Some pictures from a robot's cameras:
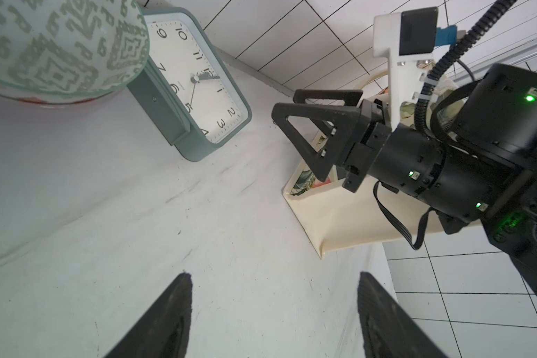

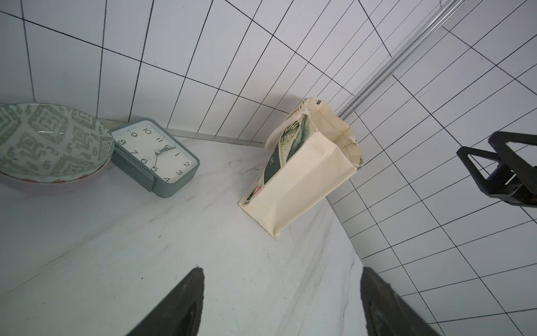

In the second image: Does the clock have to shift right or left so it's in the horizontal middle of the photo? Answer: Right.
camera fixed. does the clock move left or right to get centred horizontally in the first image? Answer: Right.
